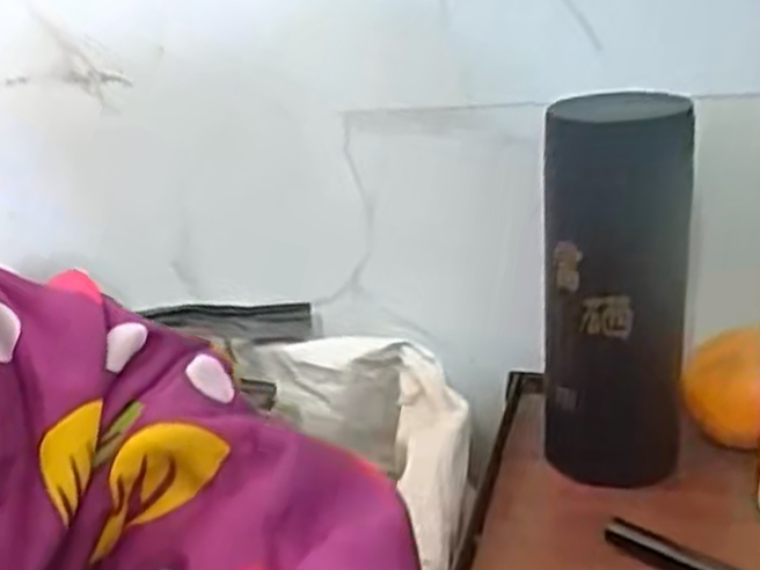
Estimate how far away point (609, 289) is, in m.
0.419
